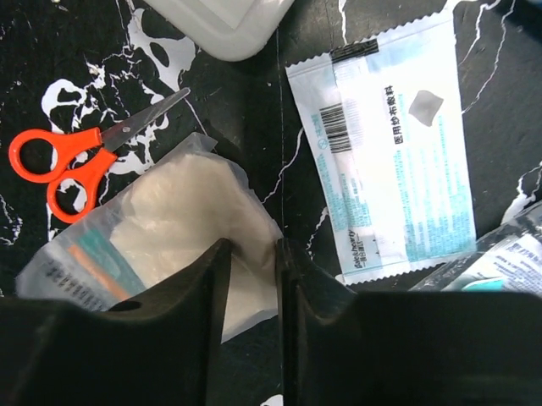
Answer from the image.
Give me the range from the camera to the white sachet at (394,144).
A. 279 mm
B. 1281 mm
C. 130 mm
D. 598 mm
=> C
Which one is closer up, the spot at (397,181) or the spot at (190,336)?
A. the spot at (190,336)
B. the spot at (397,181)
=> A
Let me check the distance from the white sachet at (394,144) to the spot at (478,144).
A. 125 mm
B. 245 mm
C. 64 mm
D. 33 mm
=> D
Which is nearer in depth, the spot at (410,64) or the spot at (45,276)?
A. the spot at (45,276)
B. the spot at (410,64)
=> B
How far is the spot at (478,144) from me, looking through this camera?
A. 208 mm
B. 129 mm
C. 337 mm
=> B
